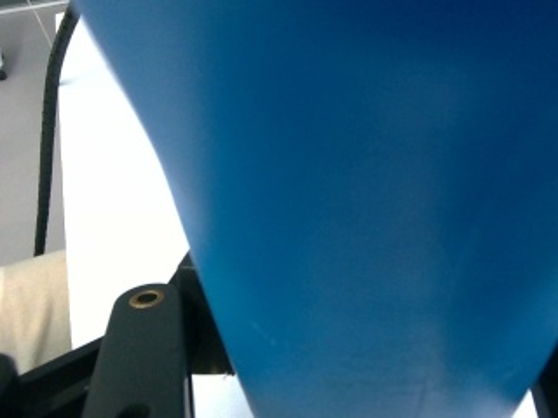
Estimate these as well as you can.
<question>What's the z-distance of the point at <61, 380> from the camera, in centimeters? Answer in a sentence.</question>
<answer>I'd say 7.3 centimeters.</answer>
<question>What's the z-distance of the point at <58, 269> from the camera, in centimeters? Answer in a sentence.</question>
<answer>I'd say 38.7 centimeters.</answer>
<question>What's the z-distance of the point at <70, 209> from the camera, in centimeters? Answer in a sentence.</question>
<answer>I'd say 25.0 centimeters.</answer>
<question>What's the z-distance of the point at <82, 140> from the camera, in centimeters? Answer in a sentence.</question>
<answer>I'd say 30.8 centimeters.</answer>
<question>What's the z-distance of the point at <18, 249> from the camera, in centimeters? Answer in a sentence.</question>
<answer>I'd say 113.0 centimeters.</answer>
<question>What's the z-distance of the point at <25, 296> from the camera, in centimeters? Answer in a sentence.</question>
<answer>I'd say 36.0 centimeters.</answer>
